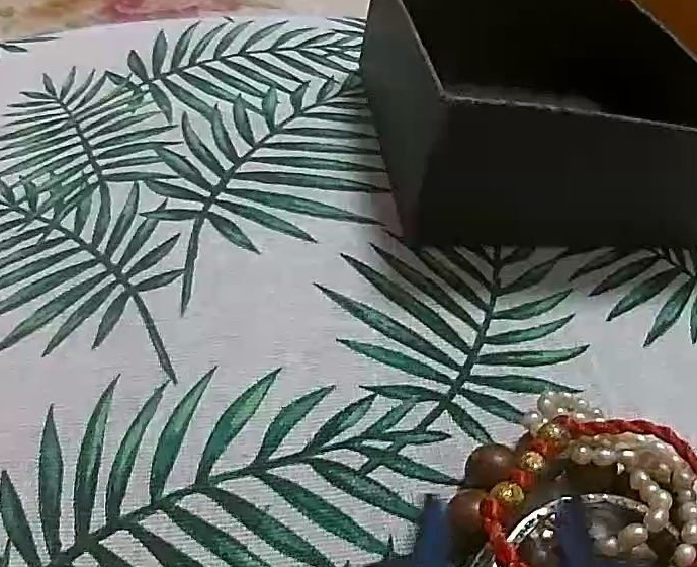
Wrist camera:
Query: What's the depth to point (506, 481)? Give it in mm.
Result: 124 millimetres
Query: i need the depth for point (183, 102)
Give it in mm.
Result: 250 millimetres
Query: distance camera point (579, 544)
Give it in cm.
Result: 9.2 centimetres
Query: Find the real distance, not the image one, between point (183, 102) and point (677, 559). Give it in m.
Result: 0.240 metres
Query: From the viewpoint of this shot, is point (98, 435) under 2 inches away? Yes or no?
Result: No
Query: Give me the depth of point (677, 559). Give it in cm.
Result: 11.2 centimetres
